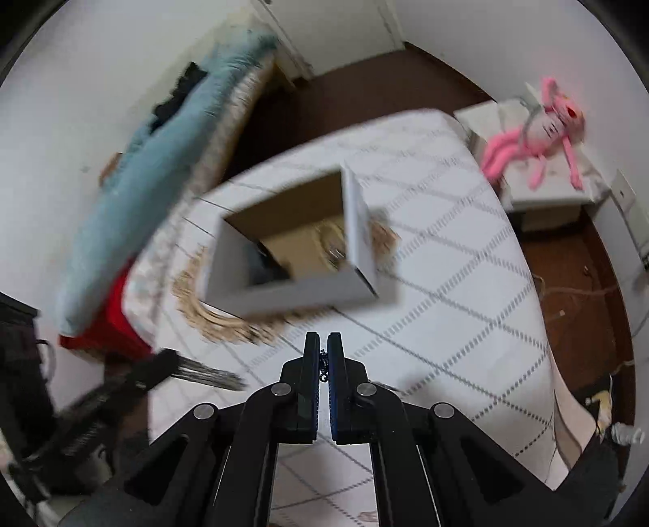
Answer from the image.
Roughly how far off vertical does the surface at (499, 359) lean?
90°.
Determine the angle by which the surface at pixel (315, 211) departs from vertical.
4°.
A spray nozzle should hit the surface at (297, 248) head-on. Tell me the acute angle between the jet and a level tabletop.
89°.
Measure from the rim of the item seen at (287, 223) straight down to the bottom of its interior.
3 in.
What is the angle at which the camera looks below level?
53°.
